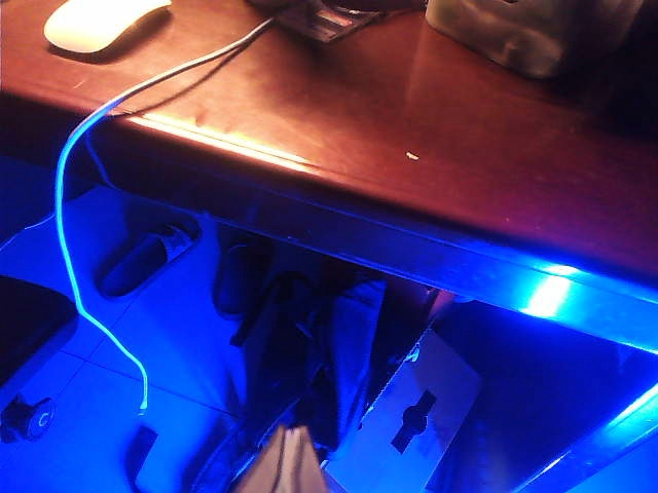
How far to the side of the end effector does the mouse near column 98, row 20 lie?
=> 18 centimeters to the left
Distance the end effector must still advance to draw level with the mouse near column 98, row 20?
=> 33 centimeters
